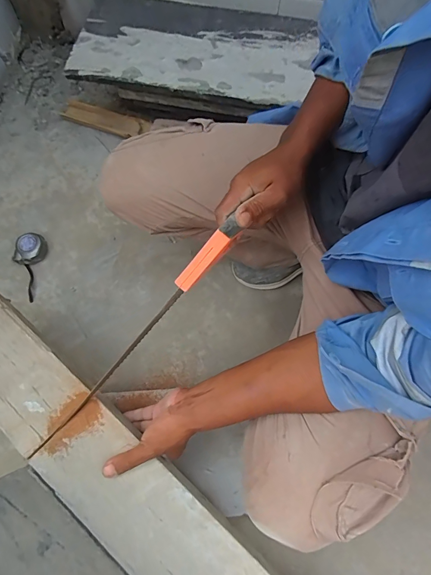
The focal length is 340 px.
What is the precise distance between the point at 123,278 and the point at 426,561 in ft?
2.489

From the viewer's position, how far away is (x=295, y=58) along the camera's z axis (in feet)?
2.532

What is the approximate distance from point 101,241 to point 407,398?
0.689m

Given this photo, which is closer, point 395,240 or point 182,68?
point 395,240

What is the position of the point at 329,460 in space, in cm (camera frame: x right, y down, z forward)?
(12.6, 19.0, 37.5)

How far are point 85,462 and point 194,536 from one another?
16.8 centimetres

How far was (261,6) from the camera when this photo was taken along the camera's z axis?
0.858m

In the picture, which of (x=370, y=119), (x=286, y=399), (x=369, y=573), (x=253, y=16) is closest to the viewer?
(x=370, y=119)

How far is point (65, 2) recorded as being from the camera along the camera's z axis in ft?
2.994

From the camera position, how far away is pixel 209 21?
2.656 ft

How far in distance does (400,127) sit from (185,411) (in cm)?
37.8

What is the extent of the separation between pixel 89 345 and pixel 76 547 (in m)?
0.373

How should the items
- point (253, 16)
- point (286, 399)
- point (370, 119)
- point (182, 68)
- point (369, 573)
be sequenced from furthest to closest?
point (253, 16), point (182, 68), point (369, 573), point (286, 399), point (370, 119)

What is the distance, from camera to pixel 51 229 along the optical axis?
0.804m

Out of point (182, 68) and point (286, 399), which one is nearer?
point (286, 399)

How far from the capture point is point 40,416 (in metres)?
0.463

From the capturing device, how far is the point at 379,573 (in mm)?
571

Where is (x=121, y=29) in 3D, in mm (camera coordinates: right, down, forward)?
(-214, -591, 785)

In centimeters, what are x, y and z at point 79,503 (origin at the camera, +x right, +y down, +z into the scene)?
(-17.2, 27.3, 43.2)

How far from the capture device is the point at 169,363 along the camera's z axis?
0.697 metres

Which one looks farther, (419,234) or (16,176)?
(16,176)

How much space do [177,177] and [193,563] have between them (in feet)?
1.668

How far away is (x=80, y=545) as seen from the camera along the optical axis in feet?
1.288
